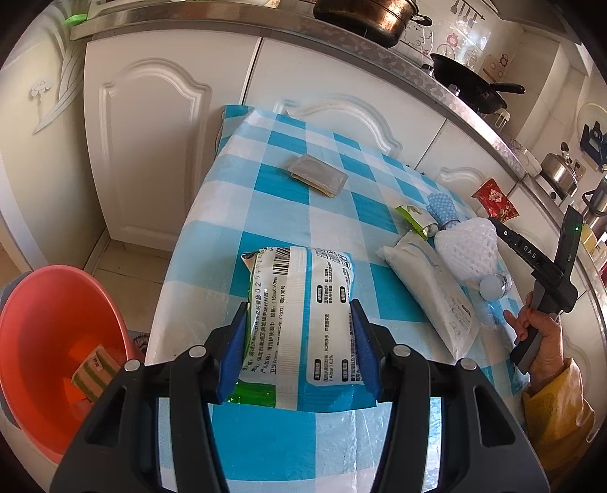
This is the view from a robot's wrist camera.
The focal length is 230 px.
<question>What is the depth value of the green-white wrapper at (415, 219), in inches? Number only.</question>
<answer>10.4</answer>
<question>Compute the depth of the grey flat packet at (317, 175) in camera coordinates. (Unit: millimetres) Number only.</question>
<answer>260</answer>
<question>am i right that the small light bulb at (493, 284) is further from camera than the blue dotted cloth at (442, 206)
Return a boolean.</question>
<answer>false</answer>
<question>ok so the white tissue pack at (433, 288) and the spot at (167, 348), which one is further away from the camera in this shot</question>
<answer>white tissue pack at (433, 288)</answer>
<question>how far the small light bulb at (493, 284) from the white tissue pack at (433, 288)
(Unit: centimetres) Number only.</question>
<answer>15.4</answer>
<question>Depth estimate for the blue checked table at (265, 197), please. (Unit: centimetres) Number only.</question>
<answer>21.4</answer>
